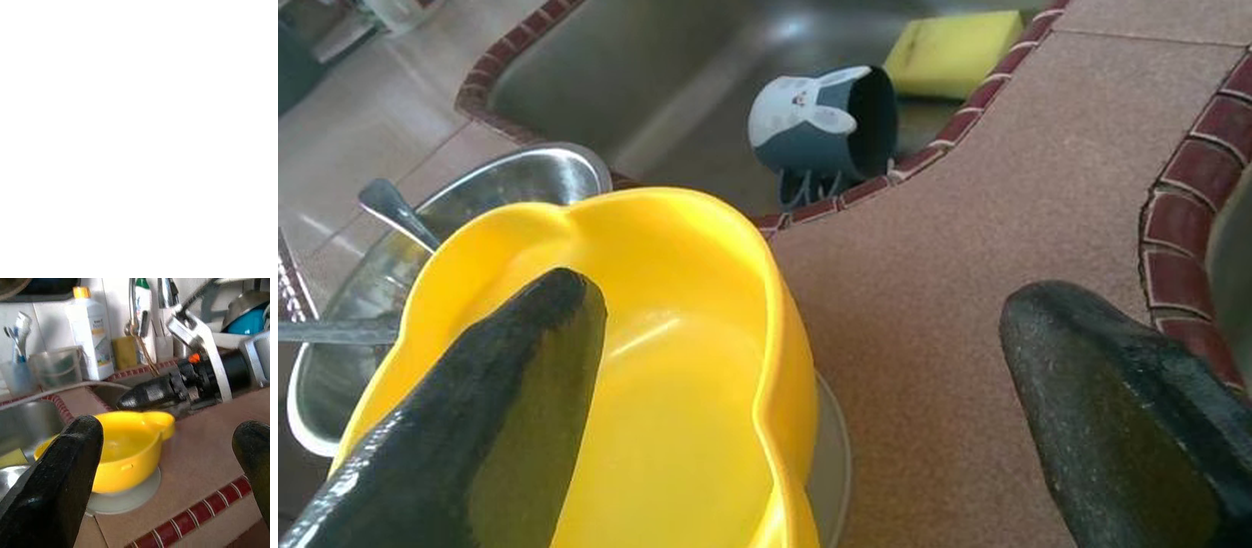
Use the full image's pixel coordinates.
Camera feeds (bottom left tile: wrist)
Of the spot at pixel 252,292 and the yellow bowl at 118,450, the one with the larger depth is the spot at pixel 252,292.
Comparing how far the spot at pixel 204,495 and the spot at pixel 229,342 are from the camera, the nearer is the spot at pixel 204,495.
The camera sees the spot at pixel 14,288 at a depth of 515 millimeters.
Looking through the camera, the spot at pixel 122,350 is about 700 millimeters away.
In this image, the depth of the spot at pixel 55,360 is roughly 546 millimeters.
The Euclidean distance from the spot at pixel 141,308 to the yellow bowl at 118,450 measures 521 millimeters.
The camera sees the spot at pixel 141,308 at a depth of 664 millimeters.
